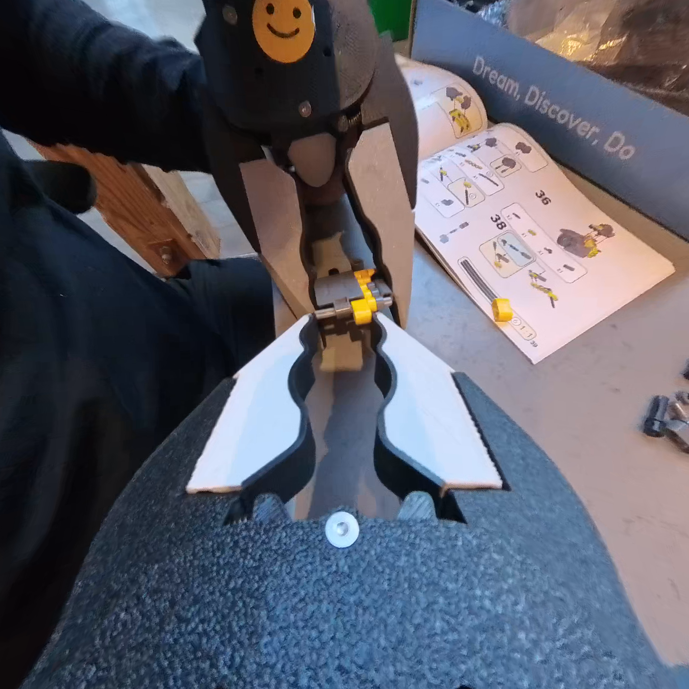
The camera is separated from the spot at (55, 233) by 179 mm.
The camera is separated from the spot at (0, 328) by 133 mm.
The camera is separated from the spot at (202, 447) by 70 mm.
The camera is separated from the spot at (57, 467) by 136 mm.
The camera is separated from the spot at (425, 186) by 220 mm.
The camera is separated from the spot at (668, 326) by 178 mm.
